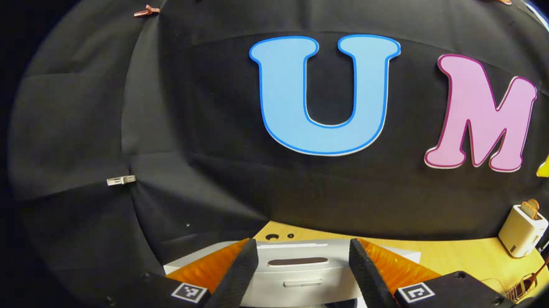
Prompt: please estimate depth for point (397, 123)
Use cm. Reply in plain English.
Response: The camera is 36 centimeters from point (397, 123).

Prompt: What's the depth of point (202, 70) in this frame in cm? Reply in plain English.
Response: Somewhere near 50 centimeters.

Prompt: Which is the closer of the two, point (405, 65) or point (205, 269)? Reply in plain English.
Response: Point (205, 269) is the nearer one.

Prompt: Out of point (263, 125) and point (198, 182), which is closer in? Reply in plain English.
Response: The nearer one is point (263, 125).

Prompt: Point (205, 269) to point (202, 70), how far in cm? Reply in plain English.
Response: roughly 56 centimeters

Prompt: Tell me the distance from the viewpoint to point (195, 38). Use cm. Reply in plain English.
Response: That's 48 centimeters.

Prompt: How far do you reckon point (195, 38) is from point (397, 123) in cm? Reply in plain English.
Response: I get 62 centimeters.

